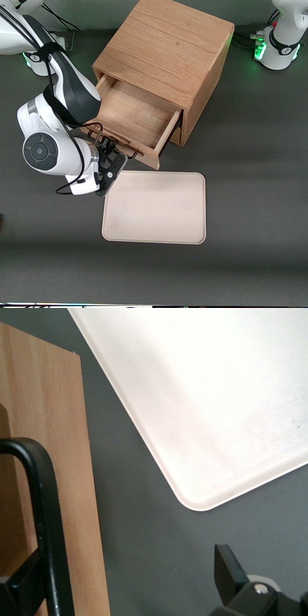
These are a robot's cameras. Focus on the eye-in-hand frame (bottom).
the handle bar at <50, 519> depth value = 12.3 cm
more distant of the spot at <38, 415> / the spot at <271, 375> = The spot at <271, 375>
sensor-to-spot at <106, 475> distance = 42.1 cm
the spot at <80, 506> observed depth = 21.4 cm
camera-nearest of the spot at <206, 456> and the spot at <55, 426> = The spot at <55, 426>
